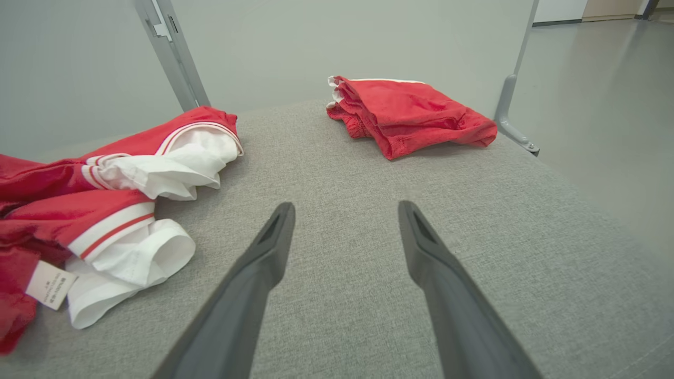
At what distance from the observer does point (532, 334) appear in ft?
0.511

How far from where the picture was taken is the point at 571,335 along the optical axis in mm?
153

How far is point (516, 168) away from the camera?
274 mm

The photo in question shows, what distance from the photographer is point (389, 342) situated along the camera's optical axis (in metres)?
0.156

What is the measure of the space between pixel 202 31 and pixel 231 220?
0.537 m

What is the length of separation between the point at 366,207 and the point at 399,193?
0.036m

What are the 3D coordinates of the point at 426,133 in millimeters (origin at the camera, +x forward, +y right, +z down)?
(274, 95, -58)

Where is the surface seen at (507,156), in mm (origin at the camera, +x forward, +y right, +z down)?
(291, 194, -37)

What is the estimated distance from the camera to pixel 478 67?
79.8 centimetres

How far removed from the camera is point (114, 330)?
0.169m

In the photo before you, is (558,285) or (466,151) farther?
(466,151)

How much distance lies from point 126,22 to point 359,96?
1.870 ft

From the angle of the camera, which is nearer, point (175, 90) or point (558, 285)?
point (558, 285)

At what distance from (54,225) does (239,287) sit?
19.1cm

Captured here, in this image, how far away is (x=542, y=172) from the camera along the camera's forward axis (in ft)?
0.876

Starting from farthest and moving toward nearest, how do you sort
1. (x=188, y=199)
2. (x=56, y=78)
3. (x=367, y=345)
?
(x=56, y=78)
(x=188, y=199)
(x=367, y=345)

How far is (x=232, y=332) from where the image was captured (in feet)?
0.201

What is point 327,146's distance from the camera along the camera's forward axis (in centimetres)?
30.9

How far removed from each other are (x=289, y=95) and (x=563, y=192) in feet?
2.031

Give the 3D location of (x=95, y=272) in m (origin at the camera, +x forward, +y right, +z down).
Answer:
(0.185, -0.179, 0.063)

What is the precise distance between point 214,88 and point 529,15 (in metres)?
0.920

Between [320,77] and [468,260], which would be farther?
[320,77]

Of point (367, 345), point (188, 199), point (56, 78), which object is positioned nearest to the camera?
point (367, 345)
